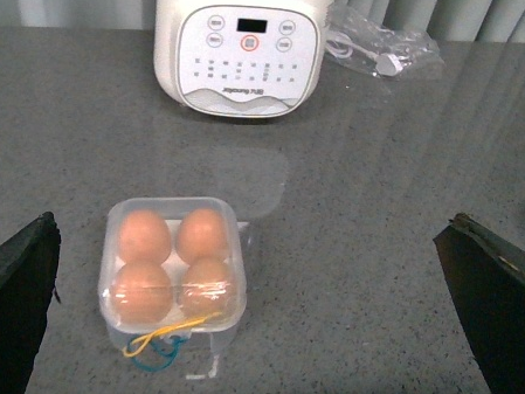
approach-axis distance from fingertips to the egg at pixel 144,239: 18.4 centimeters
the egg at pixel 144,239 left or right of hand: left
Aim at the egg at pixel 144,239 image vertical direction: down
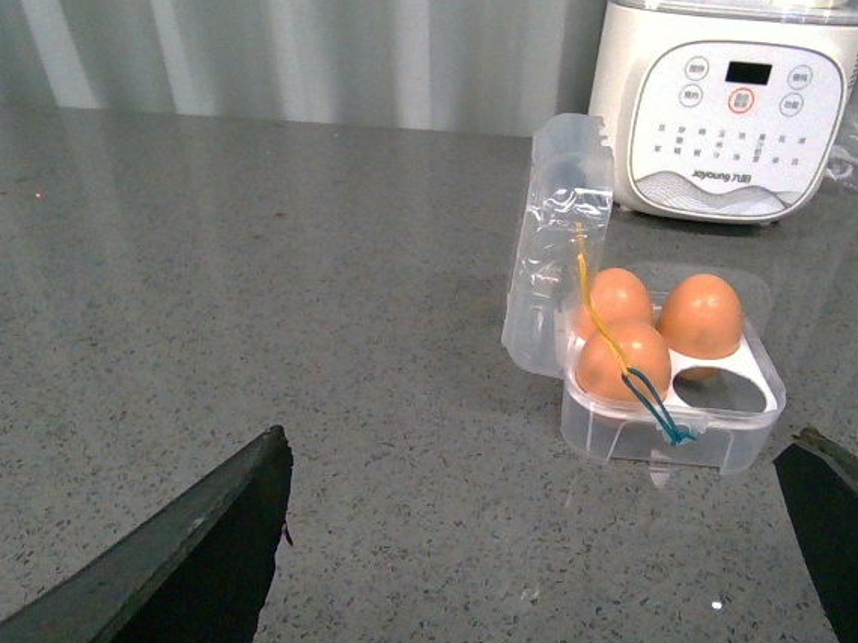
approach-axis distance from fingertips to the egg at pixel 643,345: 15.3 centimeters
the white Joyoung appliance at pixel 730,51 left or right of hand: right
Aim at the white Joyoung appliance at pixel 730,51 image vertical direction: up
